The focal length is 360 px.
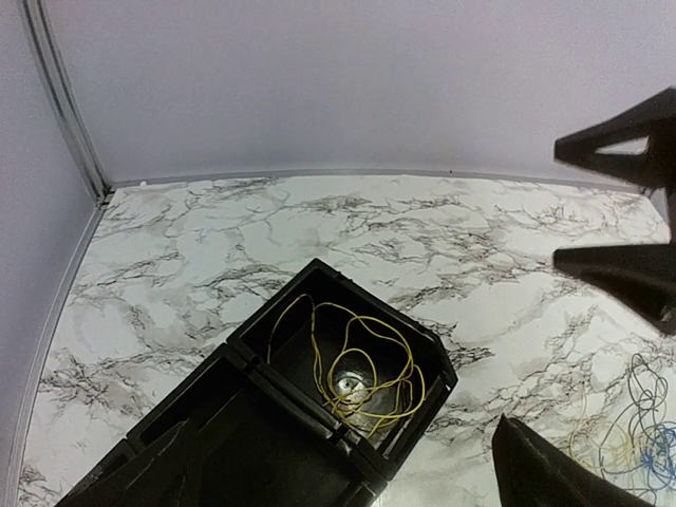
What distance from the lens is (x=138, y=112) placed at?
468mm

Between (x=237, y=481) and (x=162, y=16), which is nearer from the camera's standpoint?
(x=237, y=481)

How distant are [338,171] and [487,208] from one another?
247 mm

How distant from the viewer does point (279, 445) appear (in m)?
0.302

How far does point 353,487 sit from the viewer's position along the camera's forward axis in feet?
0.838

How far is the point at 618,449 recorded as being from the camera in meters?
0.288

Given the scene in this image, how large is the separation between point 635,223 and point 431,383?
1.891ft

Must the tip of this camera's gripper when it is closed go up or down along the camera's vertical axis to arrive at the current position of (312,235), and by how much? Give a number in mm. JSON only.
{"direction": "up", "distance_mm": 87}

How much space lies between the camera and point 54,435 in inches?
10.78

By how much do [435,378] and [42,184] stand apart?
0.598m

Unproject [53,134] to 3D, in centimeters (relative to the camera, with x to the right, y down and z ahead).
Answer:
(-46.5, -20.1, 41.4)

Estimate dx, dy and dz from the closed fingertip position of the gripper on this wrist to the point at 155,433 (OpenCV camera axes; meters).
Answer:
(-0.157, 0.090, 0.150)

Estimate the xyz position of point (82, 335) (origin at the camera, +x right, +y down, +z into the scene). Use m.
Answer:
(-0.326, 0.093, 0.357)

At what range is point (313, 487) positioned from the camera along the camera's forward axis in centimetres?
27.8

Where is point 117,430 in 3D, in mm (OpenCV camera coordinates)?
(-237, 178, 293)

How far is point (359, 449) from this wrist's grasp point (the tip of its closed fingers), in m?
0.170

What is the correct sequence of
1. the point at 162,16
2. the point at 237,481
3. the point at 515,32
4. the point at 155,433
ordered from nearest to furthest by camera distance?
the point at 155,433 → the point at 237,481 → the point at 162,16 → the point at 515,32

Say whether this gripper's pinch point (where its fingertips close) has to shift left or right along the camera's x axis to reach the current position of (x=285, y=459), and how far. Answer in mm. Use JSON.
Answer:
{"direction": "left", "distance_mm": 55}

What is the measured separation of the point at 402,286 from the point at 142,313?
322 mm

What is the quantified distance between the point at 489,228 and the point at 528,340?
0.186m

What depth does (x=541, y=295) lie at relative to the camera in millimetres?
427

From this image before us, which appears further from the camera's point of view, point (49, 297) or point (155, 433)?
point (49, 297)

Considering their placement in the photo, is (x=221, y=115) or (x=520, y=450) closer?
(x=520, y=450)

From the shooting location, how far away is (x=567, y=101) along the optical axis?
49.3cm

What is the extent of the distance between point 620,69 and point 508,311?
0.485 m

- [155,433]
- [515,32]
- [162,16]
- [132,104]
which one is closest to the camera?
[155,433]

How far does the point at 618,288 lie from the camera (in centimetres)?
13.0
